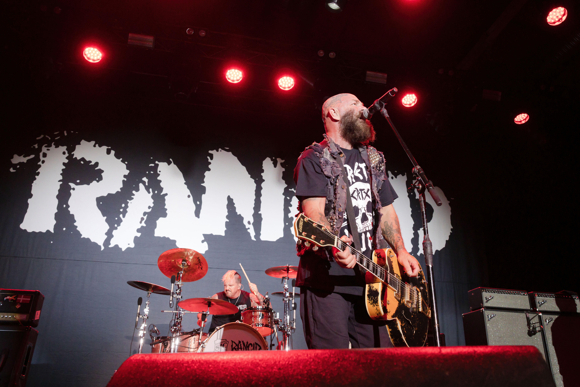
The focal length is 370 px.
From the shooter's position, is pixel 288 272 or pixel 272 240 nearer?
pixel 288 272

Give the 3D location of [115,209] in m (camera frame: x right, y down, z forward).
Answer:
(-2.79, 0.26, 5.97)

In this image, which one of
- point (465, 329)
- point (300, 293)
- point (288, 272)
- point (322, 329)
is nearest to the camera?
point (322, 329)

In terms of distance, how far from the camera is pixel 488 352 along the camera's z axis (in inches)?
26.6

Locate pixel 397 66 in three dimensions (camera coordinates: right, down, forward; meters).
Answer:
(1.84, -2.16, 6.36)

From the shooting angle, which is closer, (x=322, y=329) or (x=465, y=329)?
(x=322, y=329)

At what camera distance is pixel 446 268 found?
666cm

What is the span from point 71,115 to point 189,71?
2.15 meters

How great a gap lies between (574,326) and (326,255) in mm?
4027

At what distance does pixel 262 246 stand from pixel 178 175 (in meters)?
1.88

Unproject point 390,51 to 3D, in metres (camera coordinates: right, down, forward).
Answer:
(1.80, -2.54, 6.70)

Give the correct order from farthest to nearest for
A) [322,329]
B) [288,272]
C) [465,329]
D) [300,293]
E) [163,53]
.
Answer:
[163,53], [288,272], [465,329], [300,293], [322,329]

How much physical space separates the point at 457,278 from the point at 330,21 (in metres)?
4.90

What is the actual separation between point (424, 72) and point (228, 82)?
10.8 ft

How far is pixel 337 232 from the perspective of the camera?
82.4 inches

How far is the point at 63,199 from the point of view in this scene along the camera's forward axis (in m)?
5.89

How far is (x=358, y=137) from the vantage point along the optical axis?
261 cm

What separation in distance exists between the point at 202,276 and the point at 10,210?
129 inches

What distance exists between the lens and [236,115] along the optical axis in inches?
272

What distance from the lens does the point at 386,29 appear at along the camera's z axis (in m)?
6.16

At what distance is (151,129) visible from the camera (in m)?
6.54

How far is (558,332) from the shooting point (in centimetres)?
419

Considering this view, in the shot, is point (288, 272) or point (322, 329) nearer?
point (322, 329)
